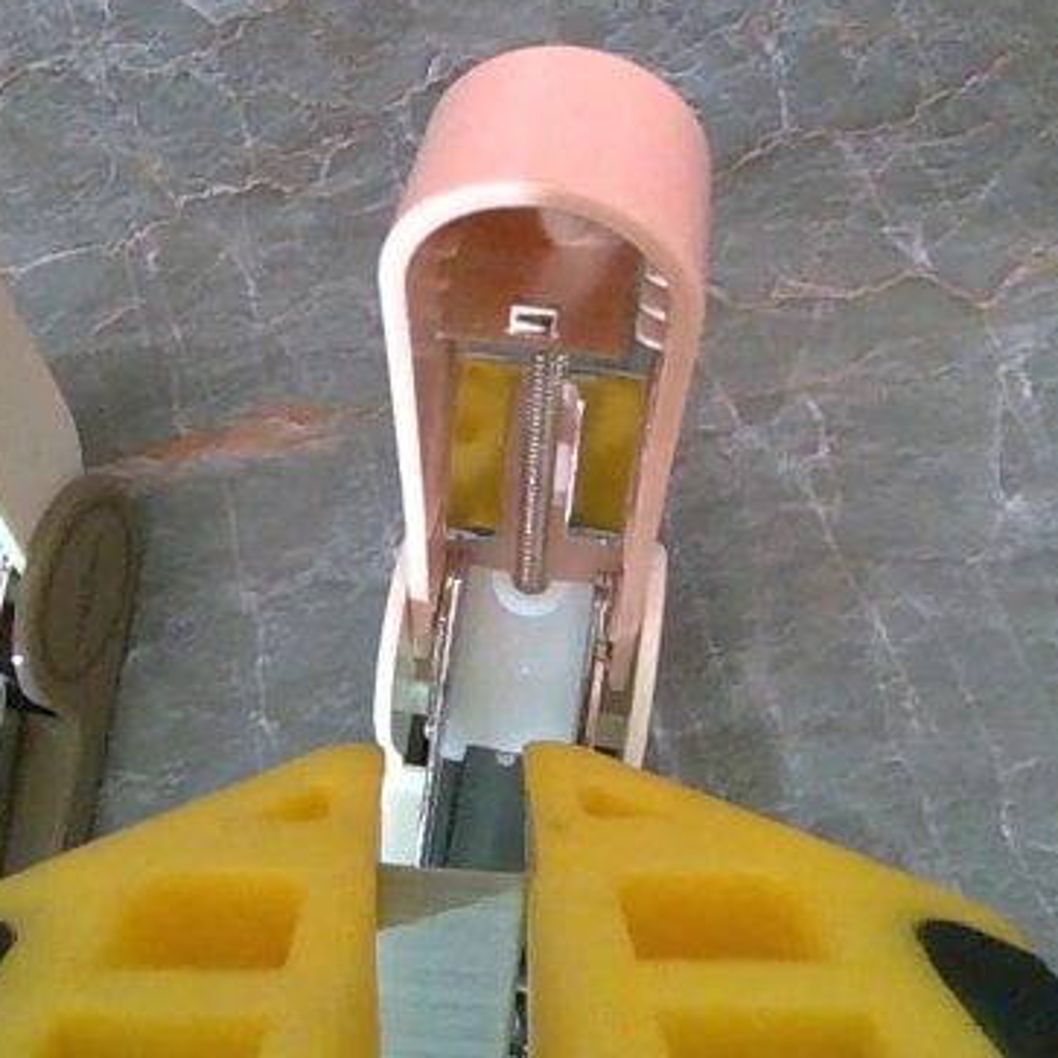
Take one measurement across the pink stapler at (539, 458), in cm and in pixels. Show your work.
Actual span ≈ 2.2 cm
Endpoints: (397, 454), (671, 463)
Span in pixels = √((671 − 397)² + (463 − 454)²) = 274 px
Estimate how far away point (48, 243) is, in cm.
15.0
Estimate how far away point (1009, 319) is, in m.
0.134
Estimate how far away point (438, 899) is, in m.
0.096
